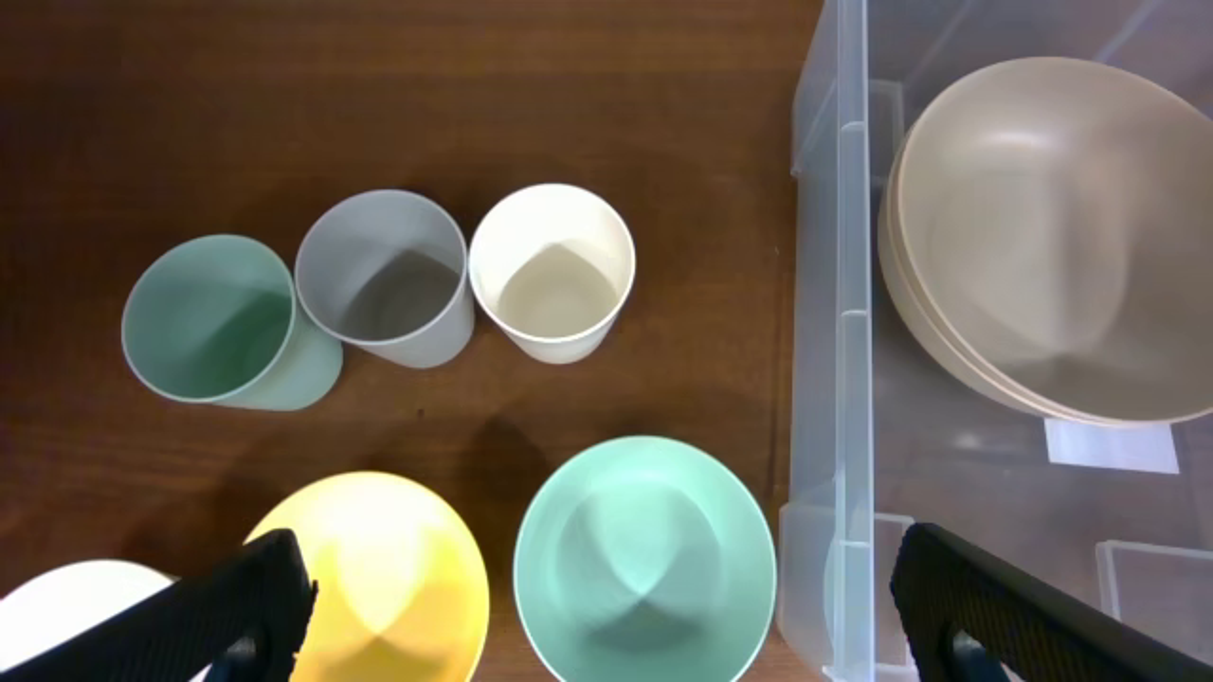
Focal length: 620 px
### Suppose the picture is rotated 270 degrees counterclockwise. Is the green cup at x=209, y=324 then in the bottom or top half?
top

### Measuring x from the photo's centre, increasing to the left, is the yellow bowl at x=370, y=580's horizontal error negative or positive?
positive

